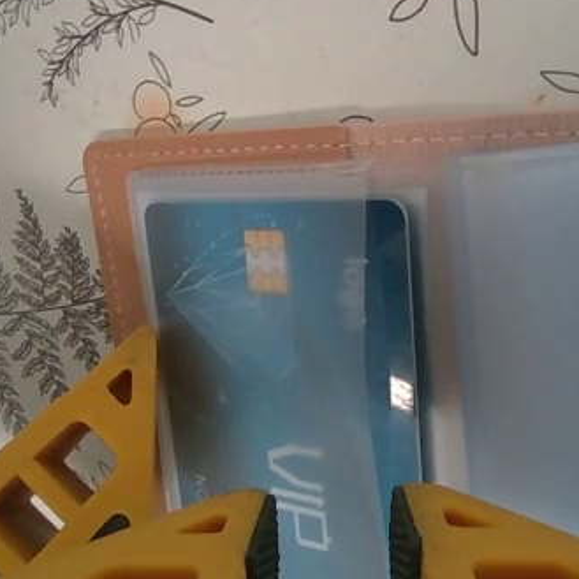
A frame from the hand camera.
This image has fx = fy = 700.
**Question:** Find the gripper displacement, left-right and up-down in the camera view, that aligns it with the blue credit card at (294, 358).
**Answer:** Left 7 mm; up 5 mm.

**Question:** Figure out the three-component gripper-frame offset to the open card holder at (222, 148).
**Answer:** Left 20 mm; up 36 mm; forward 53 mm.

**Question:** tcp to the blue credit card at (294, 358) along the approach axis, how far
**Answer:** 32 mm.

